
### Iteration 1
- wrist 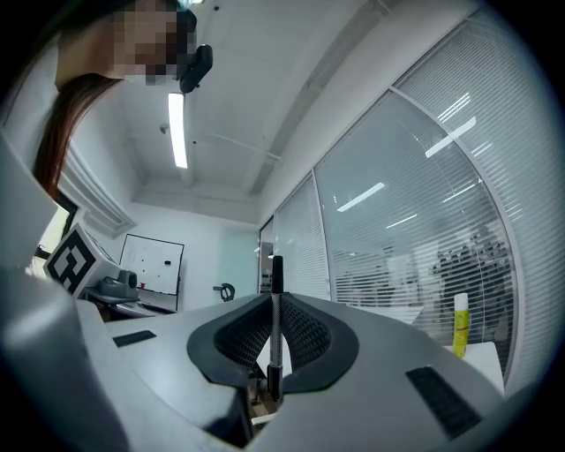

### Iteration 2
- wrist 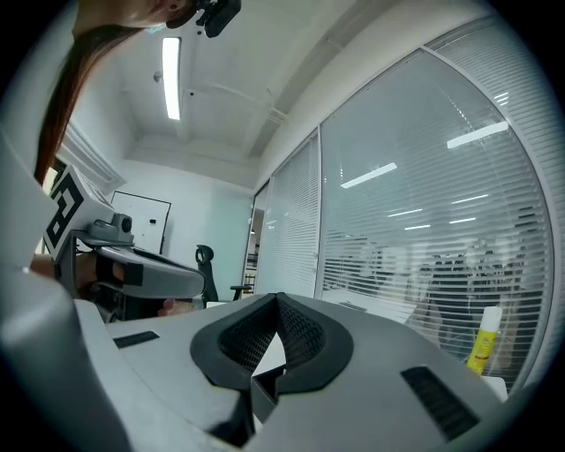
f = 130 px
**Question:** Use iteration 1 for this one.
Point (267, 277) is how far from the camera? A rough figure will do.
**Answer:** 2.7 m

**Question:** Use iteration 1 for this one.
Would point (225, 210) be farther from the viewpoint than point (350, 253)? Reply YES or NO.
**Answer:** YES

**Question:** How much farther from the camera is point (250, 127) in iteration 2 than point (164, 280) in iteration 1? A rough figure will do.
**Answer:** 0.4 m

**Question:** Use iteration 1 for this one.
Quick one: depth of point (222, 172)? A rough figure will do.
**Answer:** 2.7 m

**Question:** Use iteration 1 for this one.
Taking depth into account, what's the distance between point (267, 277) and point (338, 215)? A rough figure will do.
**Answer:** 2.1 m

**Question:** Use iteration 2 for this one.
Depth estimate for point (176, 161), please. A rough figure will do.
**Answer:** 2.1 m

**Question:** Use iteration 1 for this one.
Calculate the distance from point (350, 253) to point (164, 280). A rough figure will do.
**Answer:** 2.6 m

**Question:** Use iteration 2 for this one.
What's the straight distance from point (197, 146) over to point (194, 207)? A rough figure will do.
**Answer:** 1.4 m

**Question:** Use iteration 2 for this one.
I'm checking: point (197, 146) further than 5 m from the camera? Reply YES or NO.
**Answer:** NO

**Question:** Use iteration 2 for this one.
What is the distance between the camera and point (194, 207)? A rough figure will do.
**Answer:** 2.2 m

